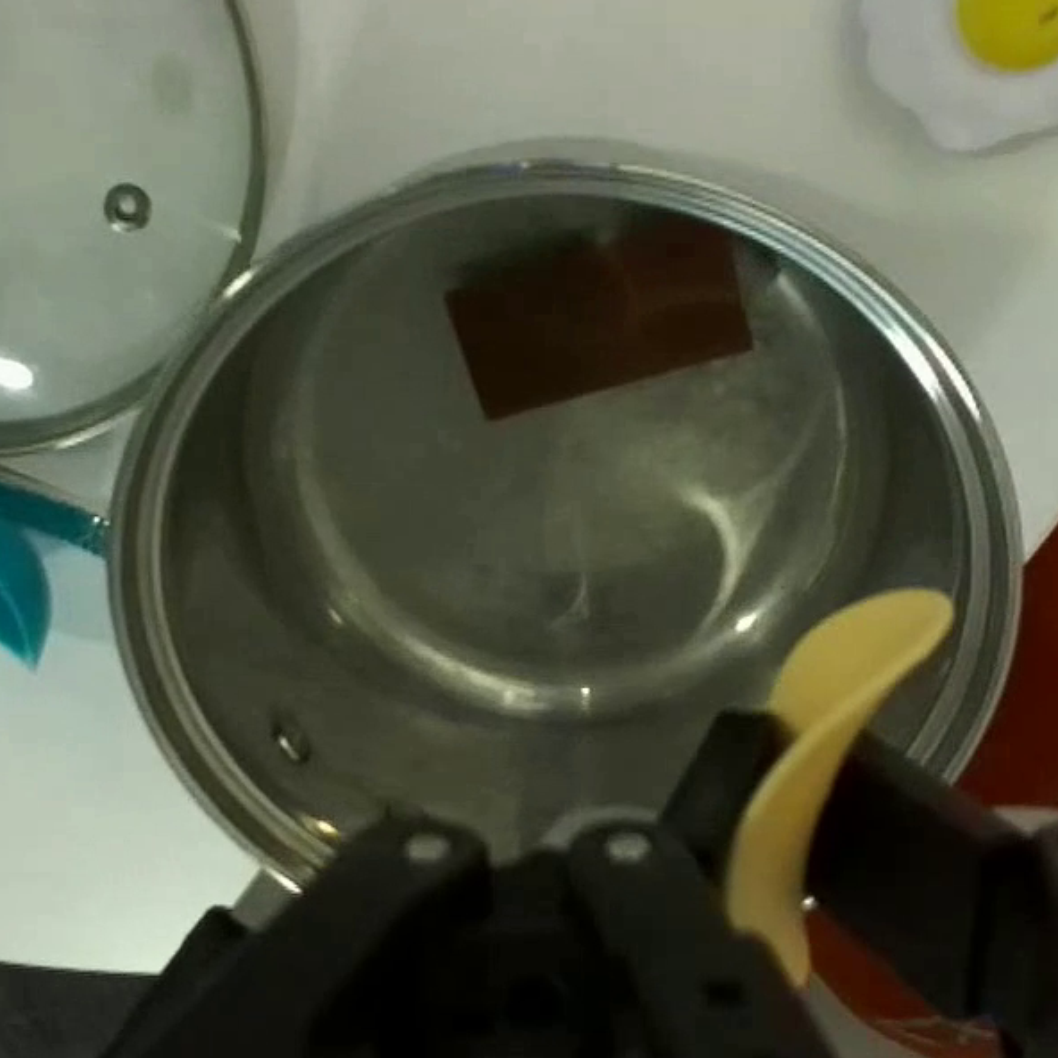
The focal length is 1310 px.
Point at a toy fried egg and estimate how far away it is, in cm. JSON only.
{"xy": [1003, 68], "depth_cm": 29.2}
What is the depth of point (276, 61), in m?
0.302
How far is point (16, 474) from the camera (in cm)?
35.2
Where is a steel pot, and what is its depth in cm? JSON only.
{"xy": [456, 601], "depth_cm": 36.6}
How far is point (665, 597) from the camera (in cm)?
36.5
